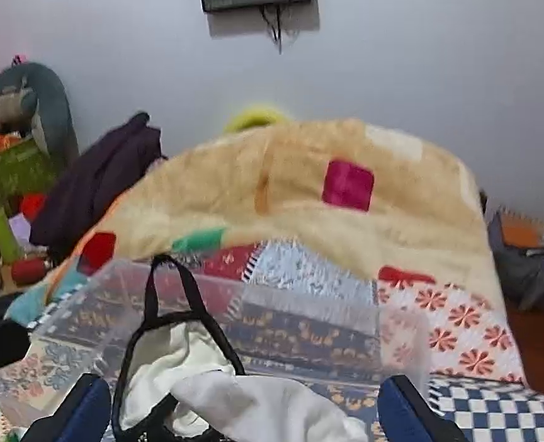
[request] What's the camera depth reading for point <131, 397>?
[reply] ~243 millimetres
[request] Is it the black-trimmed cream eye mask located at <165, 368> or point <153, 39> that's closer to the camera?
[reply] the black-trimmed cream eye mask located at <165, 368>
[request] If I'm looking through this camera, how far away is point <186, 95>?
[reply] ~1526 millimetres
[request] Check if point <250, 147> is closer to camera than the white cloth located at <291, 424>. (yes/no)
[reply] no
[request] How far is point <2, 188> from where the picture was taken?
[reply] ~1341 millimetres
[request] What's the z-distance of point <272, 383> from the camera?
[reply] ~170 millimetres
[request] Could you estimate how far point <499, 226> is from the camera?
[reply] ~1256 millimetres
